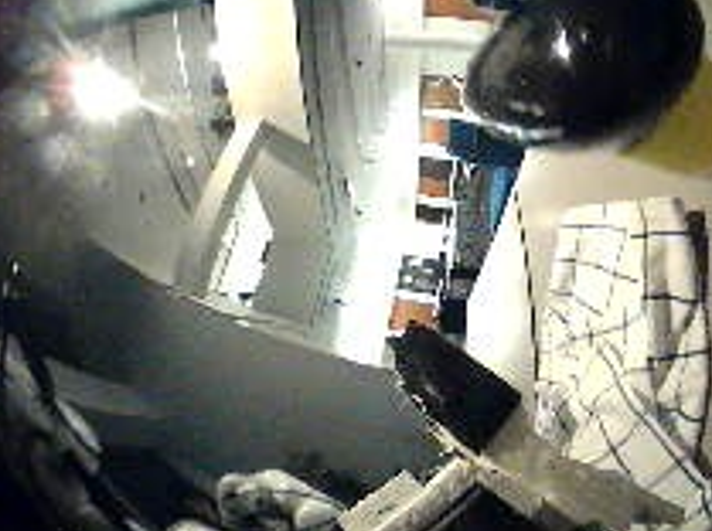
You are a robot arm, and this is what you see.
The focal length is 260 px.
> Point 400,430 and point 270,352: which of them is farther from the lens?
point 270,352
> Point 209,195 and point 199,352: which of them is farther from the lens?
point 209,195
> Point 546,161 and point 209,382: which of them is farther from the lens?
point 209,382
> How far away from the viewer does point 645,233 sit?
0.13 m
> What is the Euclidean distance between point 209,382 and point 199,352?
0.35 m
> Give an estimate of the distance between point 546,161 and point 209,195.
3.96 m
